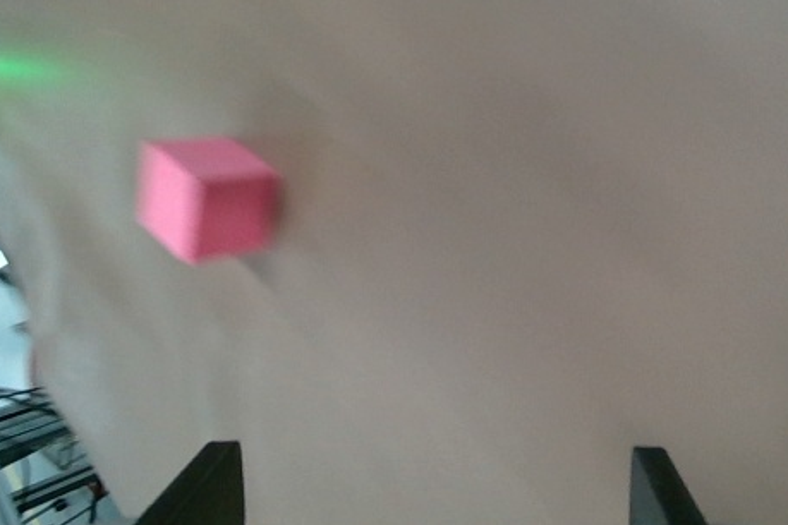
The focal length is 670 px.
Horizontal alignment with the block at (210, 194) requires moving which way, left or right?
Left, I think.
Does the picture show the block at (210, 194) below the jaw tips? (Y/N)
N.
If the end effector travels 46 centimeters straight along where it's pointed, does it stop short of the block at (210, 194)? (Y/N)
N
